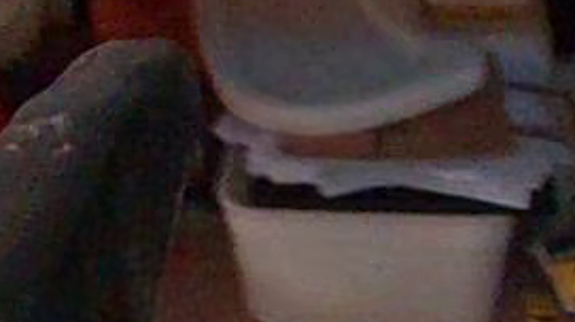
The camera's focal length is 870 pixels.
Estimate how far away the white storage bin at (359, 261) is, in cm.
95.0
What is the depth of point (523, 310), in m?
1.021
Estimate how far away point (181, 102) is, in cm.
9.5
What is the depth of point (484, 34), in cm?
99.5
